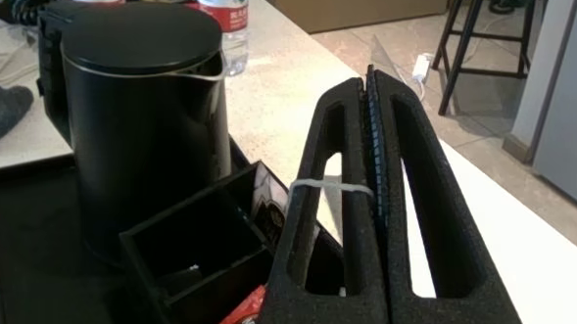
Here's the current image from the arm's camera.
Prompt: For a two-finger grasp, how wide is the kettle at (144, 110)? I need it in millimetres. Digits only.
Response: 128

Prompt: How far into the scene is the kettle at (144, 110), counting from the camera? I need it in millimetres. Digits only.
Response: 446

